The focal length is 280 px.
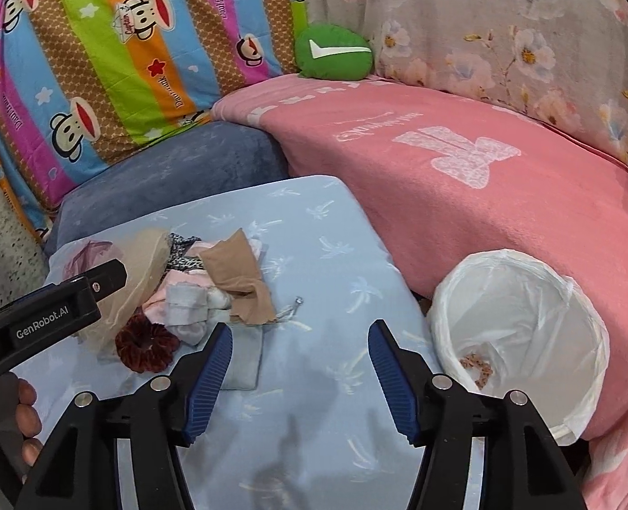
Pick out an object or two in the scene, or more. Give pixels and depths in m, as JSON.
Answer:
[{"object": "striped monkey quilt", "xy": [118, 61], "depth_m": 0.581}, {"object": "lined bin", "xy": [519, 318], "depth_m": 0.344}]

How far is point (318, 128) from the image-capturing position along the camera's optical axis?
0.599 metres

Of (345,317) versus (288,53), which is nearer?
(345,317)

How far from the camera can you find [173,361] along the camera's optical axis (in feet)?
0.871

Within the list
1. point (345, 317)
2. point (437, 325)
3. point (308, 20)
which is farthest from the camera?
point (308, 20)

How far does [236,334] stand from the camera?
0.283m

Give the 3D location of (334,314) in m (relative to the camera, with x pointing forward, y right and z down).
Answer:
(0.298, 0.023, 0.064)

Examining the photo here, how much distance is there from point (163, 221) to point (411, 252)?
0.465 m

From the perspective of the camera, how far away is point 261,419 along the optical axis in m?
0.219

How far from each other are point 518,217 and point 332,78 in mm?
1039

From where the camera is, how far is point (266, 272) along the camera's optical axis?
353mm

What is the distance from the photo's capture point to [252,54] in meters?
0.904

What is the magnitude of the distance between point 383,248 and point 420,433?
0.320 metres

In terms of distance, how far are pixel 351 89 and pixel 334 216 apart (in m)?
0.703

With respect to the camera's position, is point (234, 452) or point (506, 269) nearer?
point (234, 452)

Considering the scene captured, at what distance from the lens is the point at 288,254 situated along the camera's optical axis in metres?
0.372

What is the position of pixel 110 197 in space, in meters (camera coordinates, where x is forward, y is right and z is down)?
(0.599, -0.546, -0.160)

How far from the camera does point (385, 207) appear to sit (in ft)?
1.660
